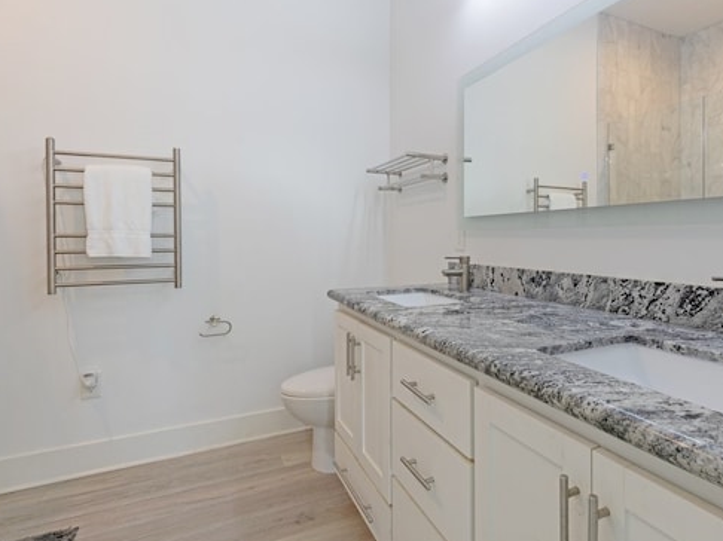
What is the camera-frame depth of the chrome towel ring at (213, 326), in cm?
218.6
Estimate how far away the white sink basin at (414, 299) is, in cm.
174.1
